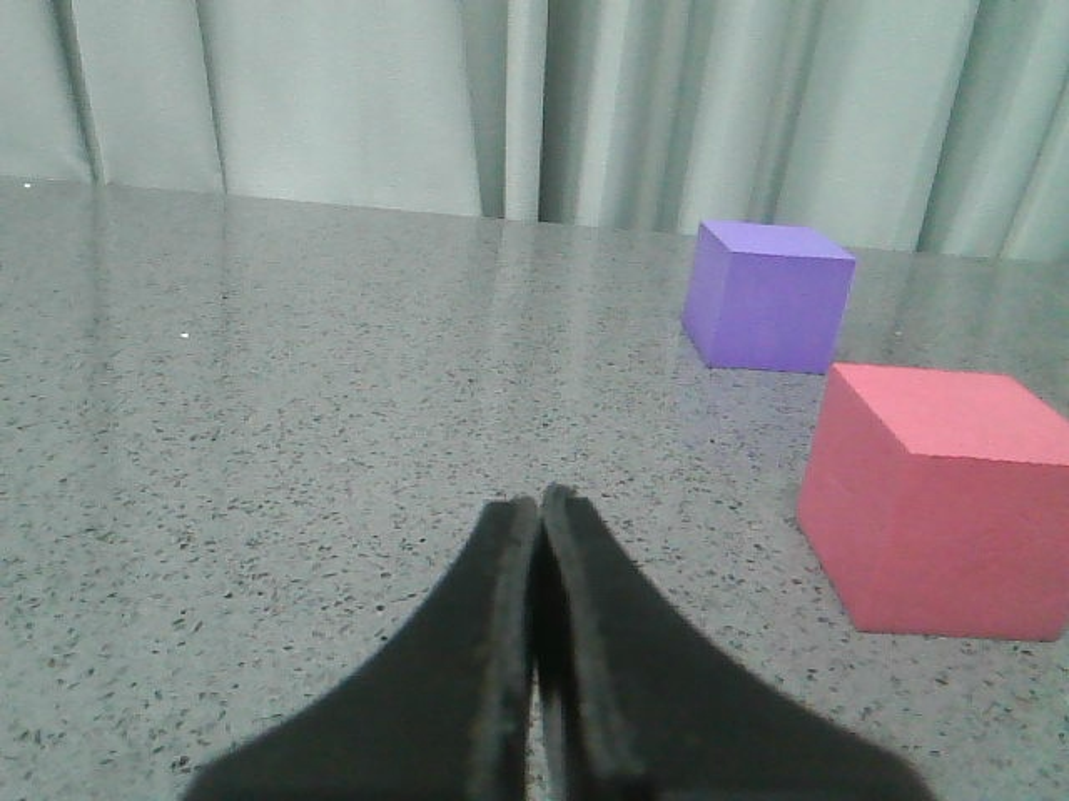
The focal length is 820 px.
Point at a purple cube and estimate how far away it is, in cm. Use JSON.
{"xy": [770, 284], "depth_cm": 38.7}
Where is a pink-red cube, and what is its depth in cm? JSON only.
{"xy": [932, 504], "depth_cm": 21.9}
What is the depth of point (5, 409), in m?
0.306
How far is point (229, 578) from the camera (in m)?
0.232
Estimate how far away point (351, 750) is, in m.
0.060
